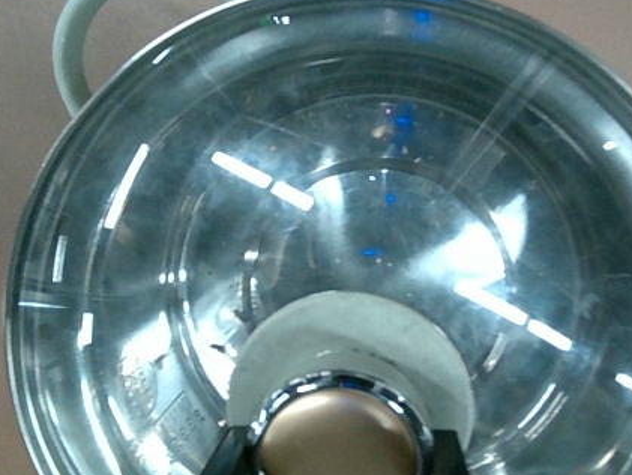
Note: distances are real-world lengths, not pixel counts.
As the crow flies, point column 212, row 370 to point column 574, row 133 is fifteen centimetres.
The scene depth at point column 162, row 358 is twenty-two centimetres.
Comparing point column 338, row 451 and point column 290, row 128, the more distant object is point column 290, row 128.
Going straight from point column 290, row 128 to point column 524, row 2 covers sixteen centimetres.
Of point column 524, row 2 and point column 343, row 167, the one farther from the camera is point column 524, row 2.
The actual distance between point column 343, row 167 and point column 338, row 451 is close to eleven centimetres.
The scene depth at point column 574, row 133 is seventeen centimetres.
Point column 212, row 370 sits twenty-two centimetres from the camera.
